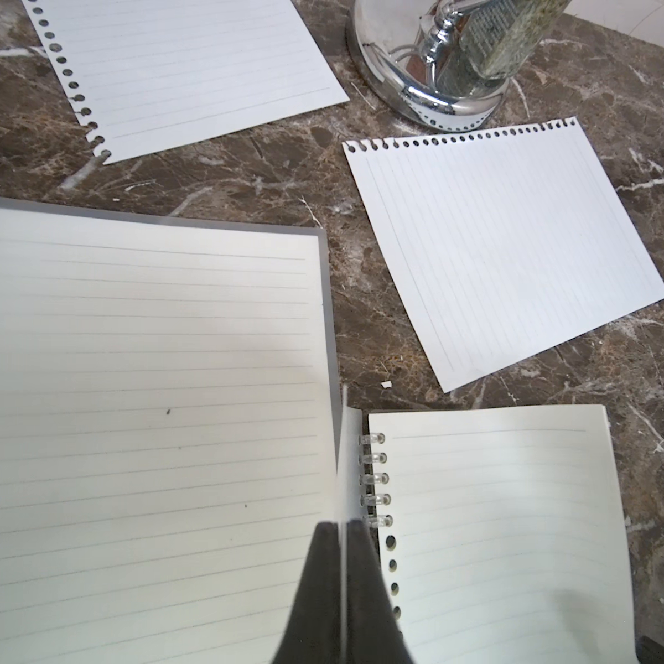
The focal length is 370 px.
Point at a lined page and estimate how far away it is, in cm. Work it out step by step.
Pixel: (173, 72)
Edge pixels: (61, 83), (302, 23)
Size in the image = sqrt((302 - 61)^2 + (83 - 23)^2) = 248 px
Actual size: about 17.6 cm
Distance from the camera = focal length * actual size / size in the image = 370 * 17.6 / 248 = 26.3 cm
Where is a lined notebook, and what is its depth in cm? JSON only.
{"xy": [118, 489], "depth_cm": 16.7}
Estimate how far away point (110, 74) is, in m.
0.23
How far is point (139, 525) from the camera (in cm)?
16.5
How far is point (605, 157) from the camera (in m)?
0.35
